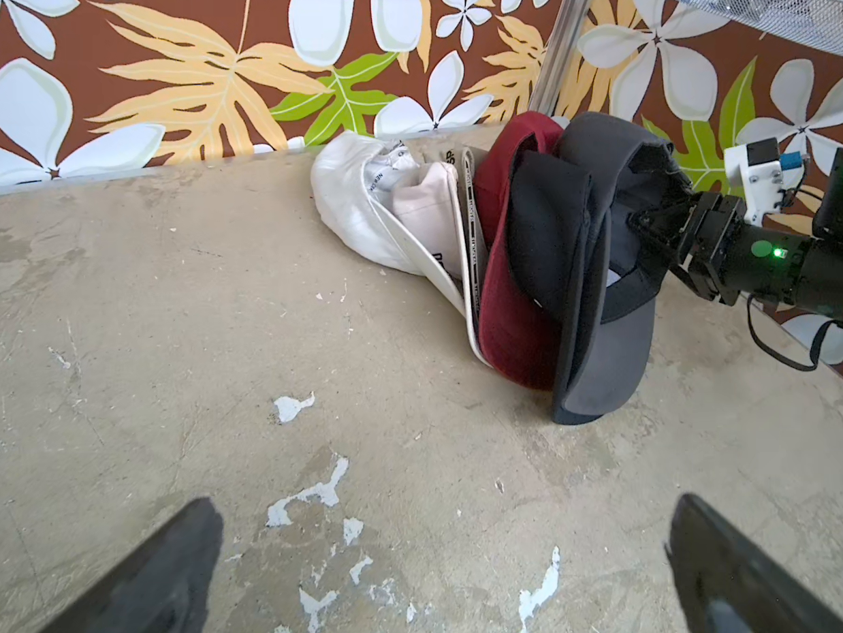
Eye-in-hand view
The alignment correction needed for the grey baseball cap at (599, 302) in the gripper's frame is 4.0 in to the right and 2.8 in down.
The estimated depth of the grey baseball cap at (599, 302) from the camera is 12.2 in.
